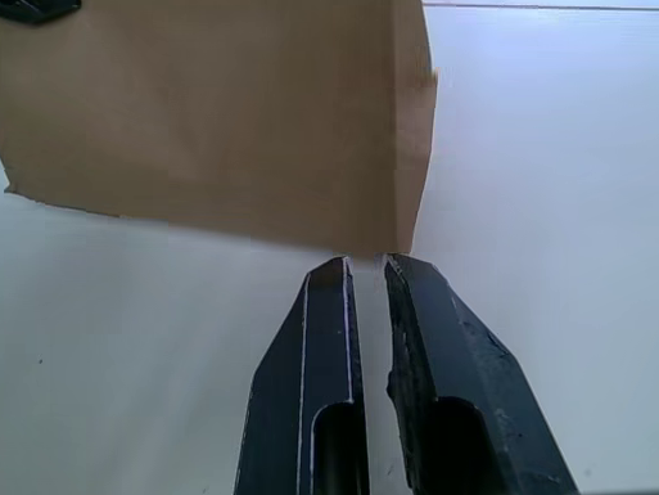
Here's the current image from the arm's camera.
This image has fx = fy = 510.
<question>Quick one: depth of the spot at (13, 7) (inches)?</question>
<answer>Roughly 8.1 in</answer>
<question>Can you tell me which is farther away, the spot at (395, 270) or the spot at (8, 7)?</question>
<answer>The spot at (8, 7)</answer>
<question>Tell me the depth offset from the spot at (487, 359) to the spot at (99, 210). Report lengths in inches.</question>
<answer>Roughly 7.0 in</answer>
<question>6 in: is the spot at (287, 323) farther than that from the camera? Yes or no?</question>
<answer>No</answer>
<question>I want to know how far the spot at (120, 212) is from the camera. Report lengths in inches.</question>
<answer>Roughly 9.4 in</answer>
